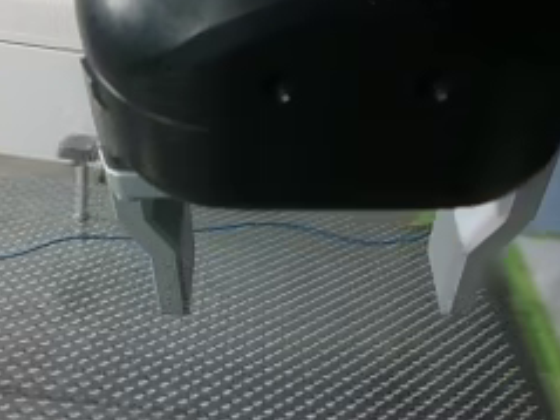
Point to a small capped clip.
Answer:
(78,170)

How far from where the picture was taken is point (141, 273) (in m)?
0.82

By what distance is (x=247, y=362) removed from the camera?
2.307 ft

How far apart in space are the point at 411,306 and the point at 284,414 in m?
0.26

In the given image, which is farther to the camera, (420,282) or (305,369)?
(420,282)

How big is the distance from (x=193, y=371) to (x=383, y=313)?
0.833ft

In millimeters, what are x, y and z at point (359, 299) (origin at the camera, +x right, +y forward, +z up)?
(95, 844, -106)

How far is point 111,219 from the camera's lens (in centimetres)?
91.5

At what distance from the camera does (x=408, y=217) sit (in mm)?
1062

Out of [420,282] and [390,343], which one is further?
[420,282]

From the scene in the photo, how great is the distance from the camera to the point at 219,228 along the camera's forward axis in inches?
36.99

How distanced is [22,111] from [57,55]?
14.6 cm

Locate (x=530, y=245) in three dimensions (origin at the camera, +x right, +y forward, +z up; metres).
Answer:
(0.368, 1.057, -0.052)

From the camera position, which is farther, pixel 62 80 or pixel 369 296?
pixel 62 80

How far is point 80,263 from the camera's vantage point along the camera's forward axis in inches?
31.97

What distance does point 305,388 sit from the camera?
2.245 ft

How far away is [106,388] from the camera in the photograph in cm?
63.9

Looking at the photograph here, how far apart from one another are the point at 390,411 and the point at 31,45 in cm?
108.6
